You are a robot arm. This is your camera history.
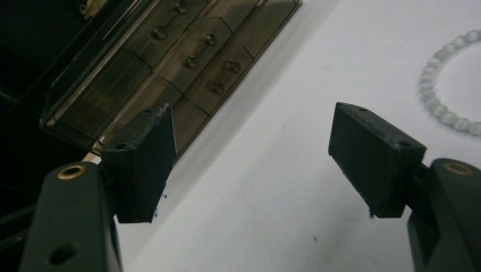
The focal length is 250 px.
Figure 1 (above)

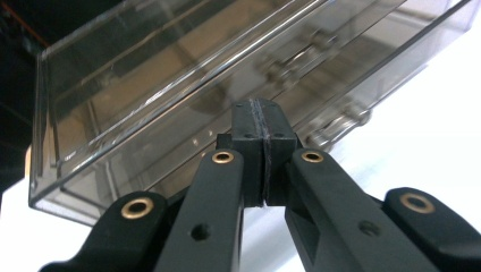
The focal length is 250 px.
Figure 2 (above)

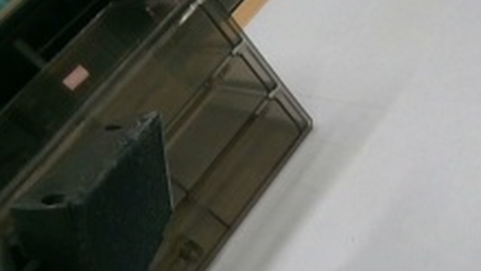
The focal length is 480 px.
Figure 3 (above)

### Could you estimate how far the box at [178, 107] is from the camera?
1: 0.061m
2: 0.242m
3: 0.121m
2

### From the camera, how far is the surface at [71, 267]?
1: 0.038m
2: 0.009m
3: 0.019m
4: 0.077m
4

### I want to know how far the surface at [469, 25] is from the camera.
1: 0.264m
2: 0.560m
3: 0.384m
1

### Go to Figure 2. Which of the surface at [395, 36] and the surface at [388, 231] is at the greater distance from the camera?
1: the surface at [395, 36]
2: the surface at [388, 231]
1

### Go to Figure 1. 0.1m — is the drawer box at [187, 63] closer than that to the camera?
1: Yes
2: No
2

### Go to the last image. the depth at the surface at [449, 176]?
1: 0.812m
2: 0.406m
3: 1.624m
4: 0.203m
4

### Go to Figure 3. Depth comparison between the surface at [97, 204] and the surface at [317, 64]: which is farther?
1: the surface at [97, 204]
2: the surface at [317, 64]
2

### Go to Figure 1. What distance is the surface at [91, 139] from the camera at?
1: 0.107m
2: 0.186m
2

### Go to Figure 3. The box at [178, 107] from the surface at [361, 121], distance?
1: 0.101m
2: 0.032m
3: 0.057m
1

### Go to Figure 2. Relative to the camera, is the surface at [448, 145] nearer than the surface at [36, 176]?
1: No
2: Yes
1

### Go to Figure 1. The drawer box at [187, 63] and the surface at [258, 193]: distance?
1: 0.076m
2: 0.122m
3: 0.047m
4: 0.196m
2

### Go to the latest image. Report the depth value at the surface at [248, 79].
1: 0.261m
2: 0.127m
1

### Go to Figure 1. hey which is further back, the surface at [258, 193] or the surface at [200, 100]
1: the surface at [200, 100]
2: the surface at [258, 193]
1

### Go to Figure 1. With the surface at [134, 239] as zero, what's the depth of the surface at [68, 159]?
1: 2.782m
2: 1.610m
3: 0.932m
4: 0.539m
3

